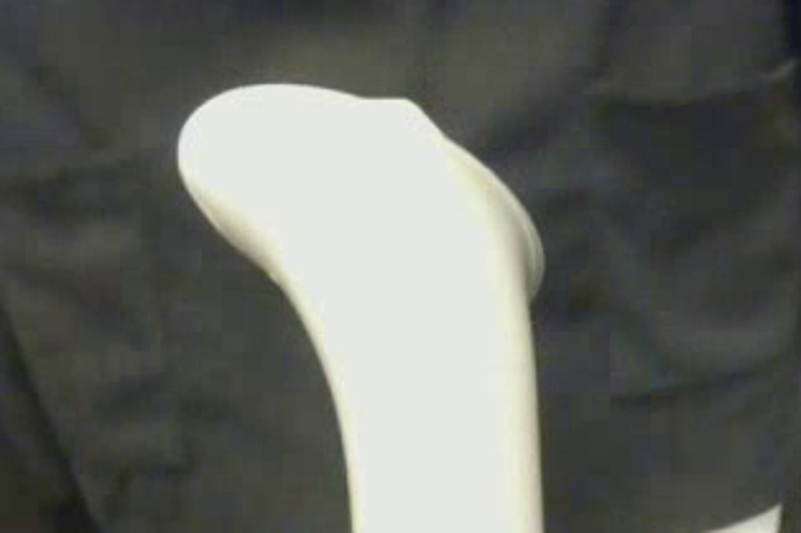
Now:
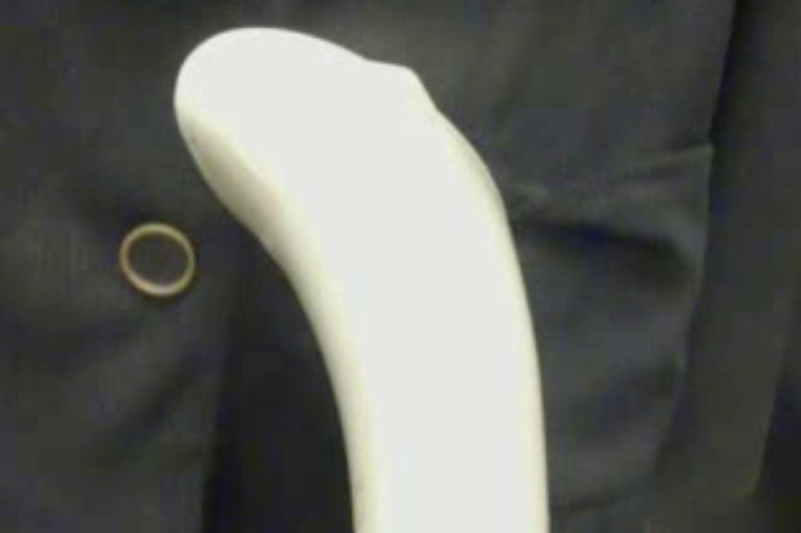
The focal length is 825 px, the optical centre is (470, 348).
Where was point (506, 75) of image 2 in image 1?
[595, 40]
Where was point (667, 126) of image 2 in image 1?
[750, 49]
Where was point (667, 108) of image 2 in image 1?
[741, 38]
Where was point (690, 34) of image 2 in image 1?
out of view
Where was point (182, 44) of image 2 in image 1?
[352, 60]
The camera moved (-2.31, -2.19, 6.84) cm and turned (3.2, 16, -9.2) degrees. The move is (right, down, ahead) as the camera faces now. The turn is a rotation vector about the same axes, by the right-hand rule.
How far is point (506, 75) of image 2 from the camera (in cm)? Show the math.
In image 1: (595, 40)
Lens distortion: too large to triangulate
Depth: about 23.8 cm
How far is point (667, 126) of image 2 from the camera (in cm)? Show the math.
In image 1: (750, 49)
Lens distortion: too large to triangulate
Depth: about 26.0 cm
